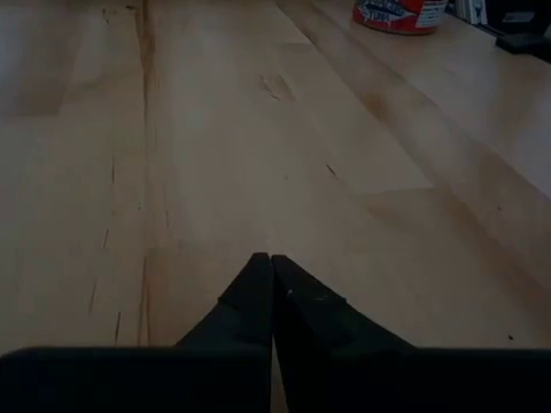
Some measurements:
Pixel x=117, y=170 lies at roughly 16.2 cm from the camera.
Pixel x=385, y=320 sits 12.2 cm from the camera.
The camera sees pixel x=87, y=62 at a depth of 24.5 cm.
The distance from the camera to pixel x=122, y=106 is 20.6 cm.
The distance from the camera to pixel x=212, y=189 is 16.1 cm.
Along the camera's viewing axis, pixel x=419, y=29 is 35.1 cm out.
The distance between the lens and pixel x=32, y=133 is 17.6 cm.
